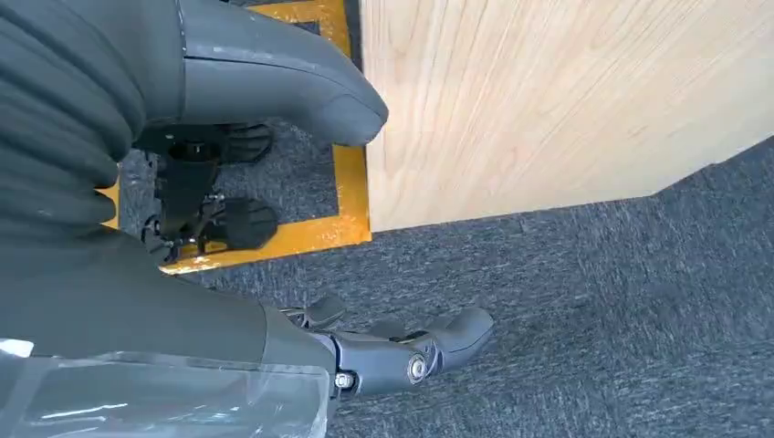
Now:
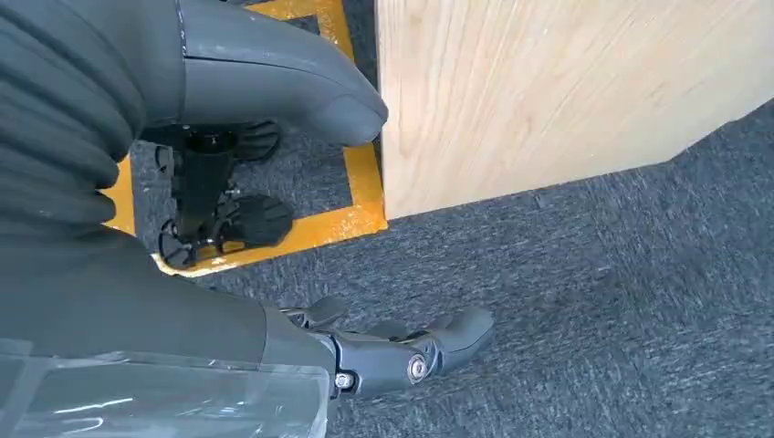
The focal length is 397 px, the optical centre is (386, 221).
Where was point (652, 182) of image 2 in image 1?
[635, 214]
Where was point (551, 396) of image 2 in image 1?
[519, 420]
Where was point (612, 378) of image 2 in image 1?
[580, 406]
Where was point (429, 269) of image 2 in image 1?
[409, 284]
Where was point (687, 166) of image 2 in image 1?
[671, 202]
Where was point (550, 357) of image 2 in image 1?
[522, 381]
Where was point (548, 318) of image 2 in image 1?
[521, 342]
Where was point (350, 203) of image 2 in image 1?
[336, 213]
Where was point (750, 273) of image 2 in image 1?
[722, 312]
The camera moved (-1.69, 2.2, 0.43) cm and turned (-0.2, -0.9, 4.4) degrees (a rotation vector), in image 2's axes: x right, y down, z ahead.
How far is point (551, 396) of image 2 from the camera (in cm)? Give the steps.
Match in image 1: (519, 420)
Lens distortion: small
Corrected for the turn = (519, 420) rotated by (0.2, 0.9, -4.4) degrees = (541, 408)
Disparity in y = 408 - 396 = 12 px
Pixels from centre = 408 - 221 = 187 px
Depth = (focal length × move down - pixels from centre × move ahead) / disparity = (397 × 2.2 - 187 × 0.43) / 12 = (873.4 - 80.41) / 12 = 792.99 / 12 = 66.1 cm
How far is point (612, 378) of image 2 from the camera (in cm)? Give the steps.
Match in image 1: (580, 406)
Lens distortion: small
Corrected for the turn = (580, 406) rotated by (0.2, 0.9, -4.4) degrees = (601, 390)
Disparity in y = 390 - 378 = 12 px
Pixels from centre = 390 - 221 = 169 px
Depth = (focal length × move down - pixels from centre × move ahead) / disparity = (397 × 2.2 - 169 × 0.43) / 12 = (873.4 - 72.67) / 12 = 800.73 / 12 = 66.7 cm
